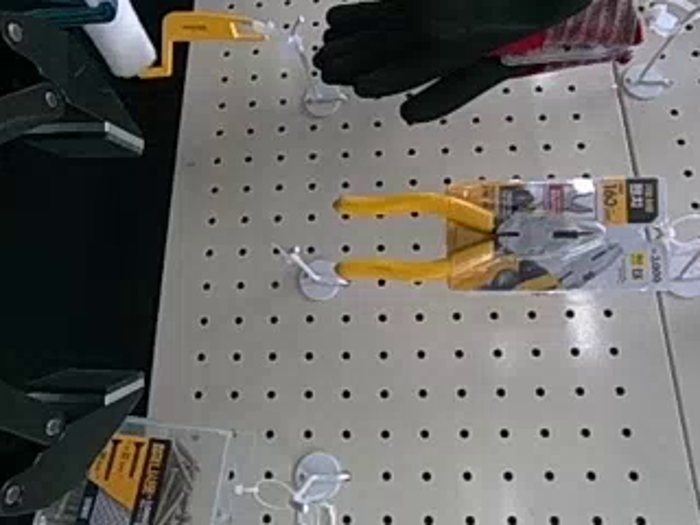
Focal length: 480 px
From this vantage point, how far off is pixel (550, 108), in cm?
Its depth is about 42 centimeters.
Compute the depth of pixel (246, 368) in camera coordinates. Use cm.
Pixel (246, 368) sits about 38 centimeters away.
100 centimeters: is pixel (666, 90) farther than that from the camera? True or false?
False
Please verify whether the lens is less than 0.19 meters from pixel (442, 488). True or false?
False
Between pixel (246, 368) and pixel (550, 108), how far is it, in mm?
Close to 344 millimeters.
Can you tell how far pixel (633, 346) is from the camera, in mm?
About 359 millimeters.
